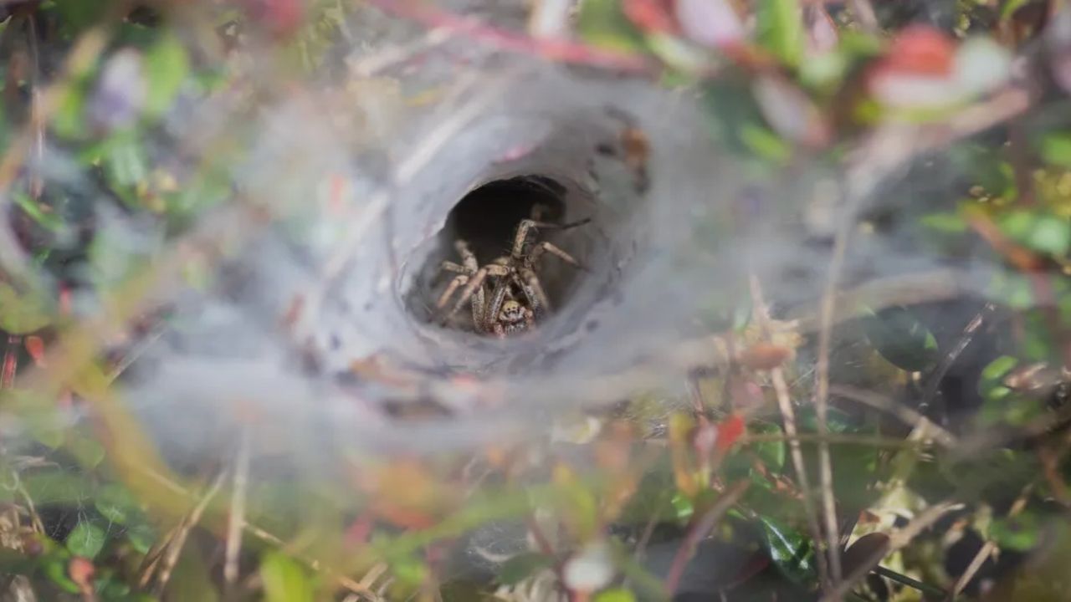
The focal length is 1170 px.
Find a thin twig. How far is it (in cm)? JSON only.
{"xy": [823, 403], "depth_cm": 21.3}
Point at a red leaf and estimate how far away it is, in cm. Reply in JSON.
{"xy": [921, 52], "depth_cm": 16.4}
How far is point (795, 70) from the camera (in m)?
0.171
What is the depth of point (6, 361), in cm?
21.1
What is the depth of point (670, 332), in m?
0.216
